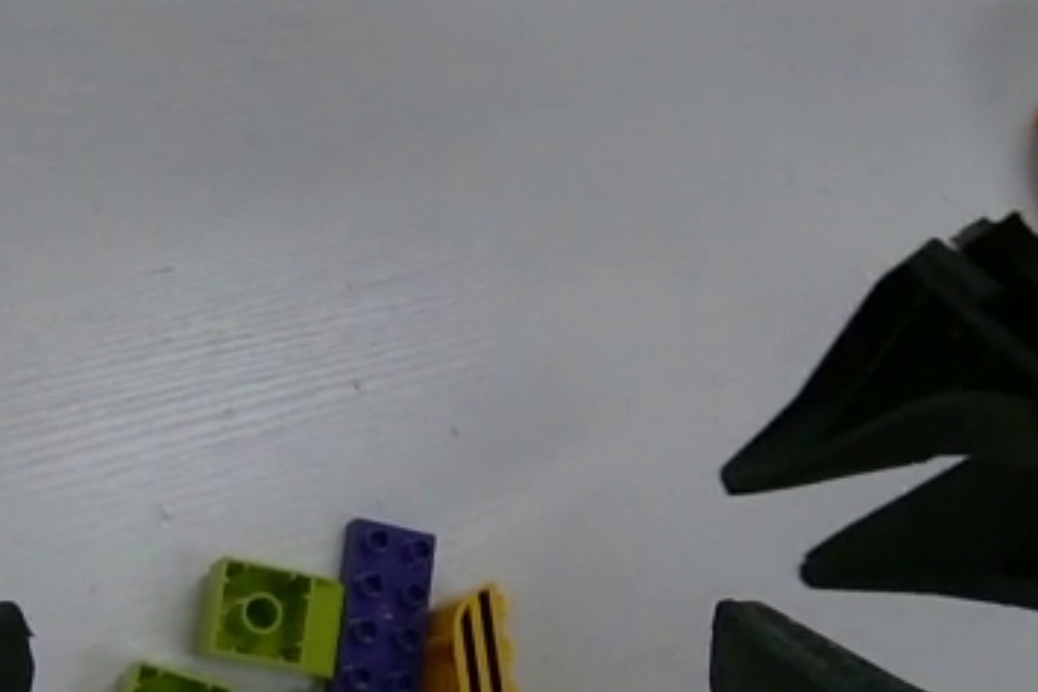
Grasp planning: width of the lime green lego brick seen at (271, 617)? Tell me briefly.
About 3.1 centimeters.
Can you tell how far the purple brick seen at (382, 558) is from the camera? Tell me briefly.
About 40.3 centimeters from the camera.
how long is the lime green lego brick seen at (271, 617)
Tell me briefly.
close to 4.6 centimeters
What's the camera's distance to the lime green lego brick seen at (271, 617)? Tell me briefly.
37.3 centimeters.
